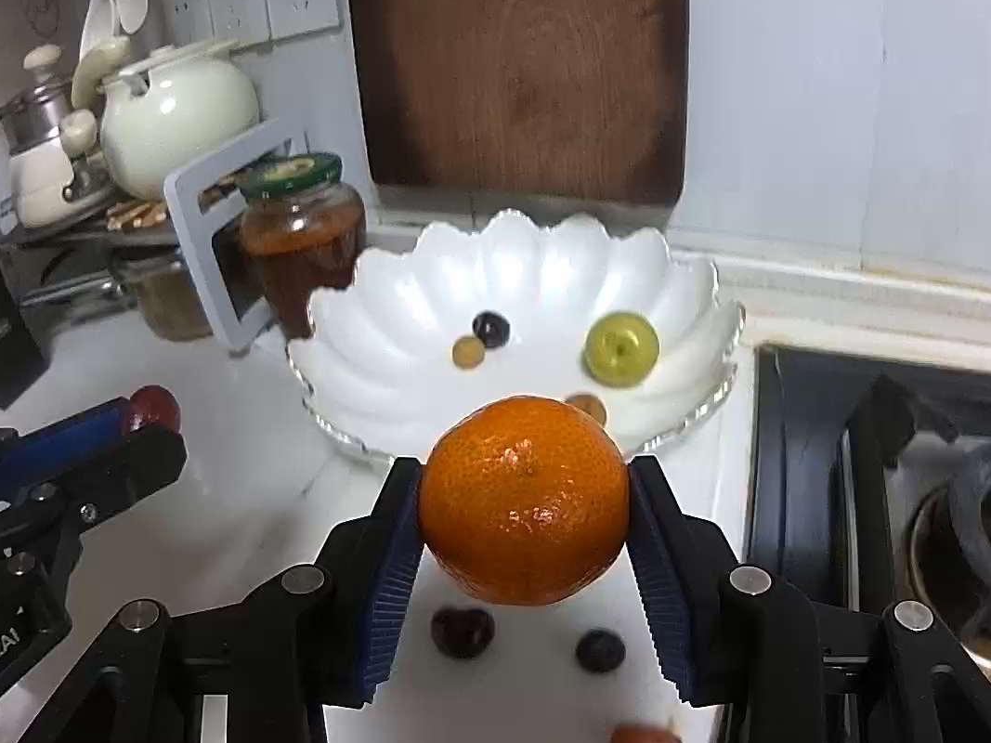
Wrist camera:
how wide the orange located at (524, 501) is? [inches]
1.7
